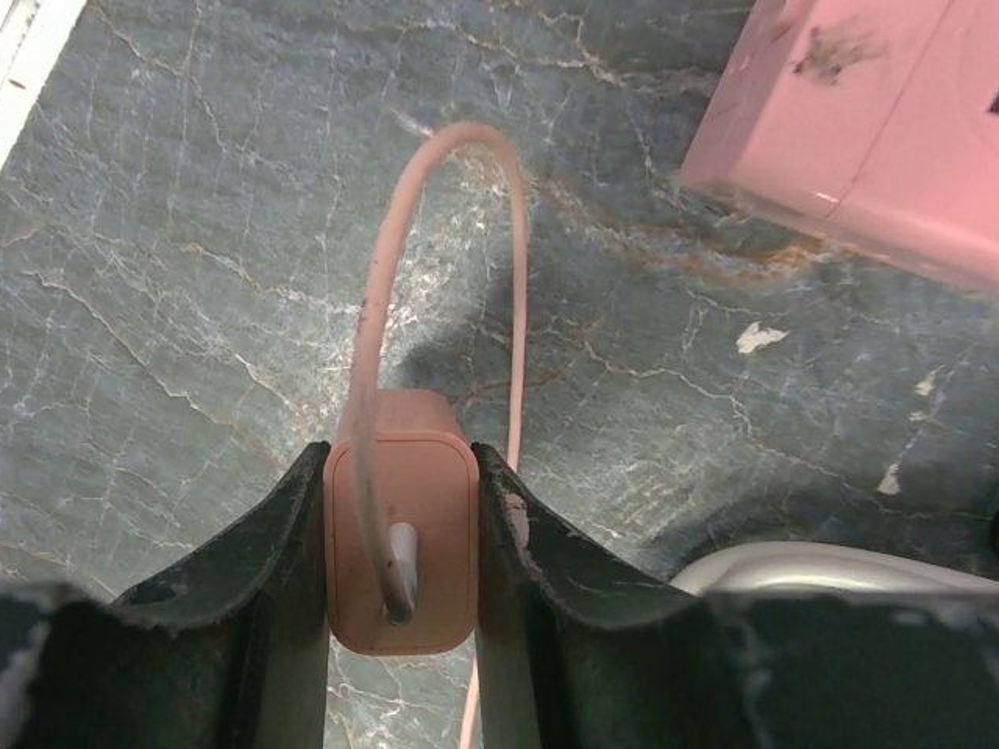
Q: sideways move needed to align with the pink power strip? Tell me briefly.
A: Roughly 2.6 in to the right.
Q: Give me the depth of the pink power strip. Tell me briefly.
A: Estimated at 3.7 in.
